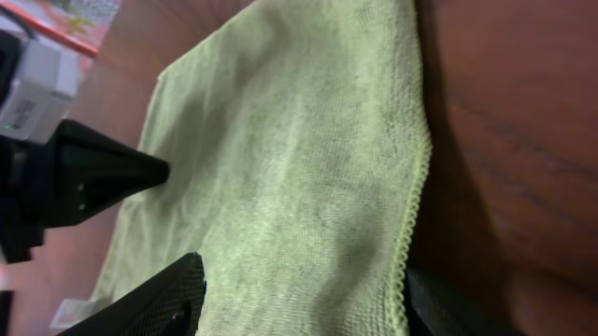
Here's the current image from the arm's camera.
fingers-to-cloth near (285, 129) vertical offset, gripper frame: up: 2.0 centimetres
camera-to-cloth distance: 17.0 centimetres
